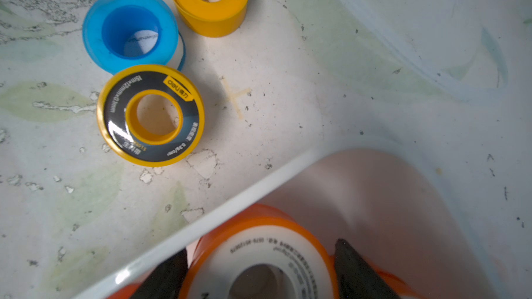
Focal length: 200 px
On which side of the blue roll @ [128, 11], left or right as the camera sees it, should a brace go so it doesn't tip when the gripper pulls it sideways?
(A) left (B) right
(B)
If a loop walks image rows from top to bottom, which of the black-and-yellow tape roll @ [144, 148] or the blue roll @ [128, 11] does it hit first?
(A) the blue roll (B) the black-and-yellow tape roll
(A)
